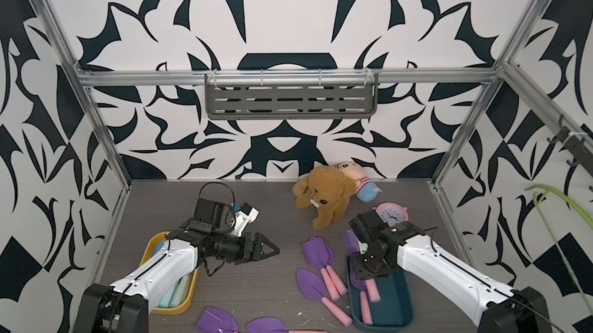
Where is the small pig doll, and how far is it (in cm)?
(367, 190), 111.9 cm
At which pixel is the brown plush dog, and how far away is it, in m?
(328, 190), 0.970 m
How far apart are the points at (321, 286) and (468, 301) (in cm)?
49.6
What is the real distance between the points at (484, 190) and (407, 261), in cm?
61.4
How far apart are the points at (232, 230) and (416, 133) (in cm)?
78.0
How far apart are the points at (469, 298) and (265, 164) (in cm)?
85.3
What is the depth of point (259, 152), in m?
1.178
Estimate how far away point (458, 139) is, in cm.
111.5
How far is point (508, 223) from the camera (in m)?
0.923
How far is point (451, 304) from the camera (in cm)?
53.4
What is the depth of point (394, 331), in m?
0.880
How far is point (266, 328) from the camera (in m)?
0.885
